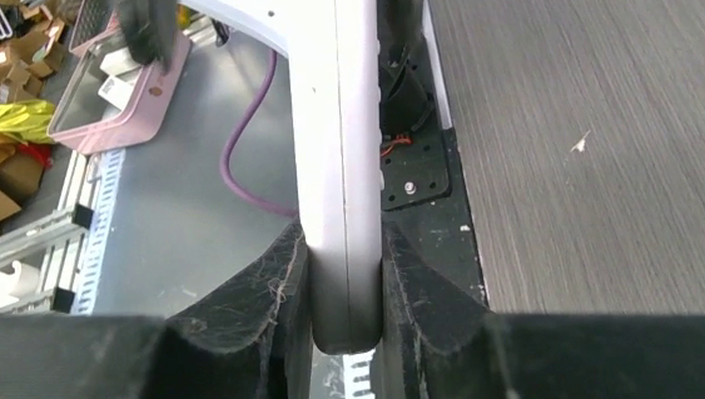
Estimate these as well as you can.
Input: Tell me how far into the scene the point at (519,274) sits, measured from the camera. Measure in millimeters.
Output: 419 millimeters
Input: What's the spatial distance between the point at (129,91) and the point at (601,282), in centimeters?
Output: 64.2 centimeters
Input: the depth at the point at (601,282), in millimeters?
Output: 387 millimeters
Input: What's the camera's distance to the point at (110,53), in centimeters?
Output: 83.8 centimeters
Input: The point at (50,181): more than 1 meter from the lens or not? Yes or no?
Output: yes
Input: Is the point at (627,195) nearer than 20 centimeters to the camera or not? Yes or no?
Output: no
